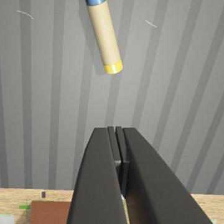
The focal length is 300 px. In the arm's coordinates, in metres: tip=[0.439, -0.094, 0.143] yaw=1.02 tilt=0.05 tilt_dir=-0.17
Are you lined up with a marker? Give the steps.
Marker: pixel (105, 35)
Going straight down, the gripper lands at: (86, 15)
Error right in the image ~ 0.014 m
Error up in the image ~ -0.014 m
Image right, in the arm's axes = (cos(yaw), sin(yaw)) = (cos(1.02), sin(1.02)) = (0.523, 0.852)
Image up, in the arm's axes = (-sin(yaw), cos(yaw)) = (-0.852, 0.523)
Move = error right * image right + error up * image up = 0.014 * (0.523, 0.852) + (-0.014) * (-0.852, 0.523) = (0.019, 0.005) m
Target = tip + move = (0.439, -0.094) + (0.019, 0.005) = (0.458, -0.089) m
Length of the move = sqrt(0.019**2 + 0.005**2) = 0.01965 m
Lined up (within 0.02 m)? 0.01965 < 0.02, so yes
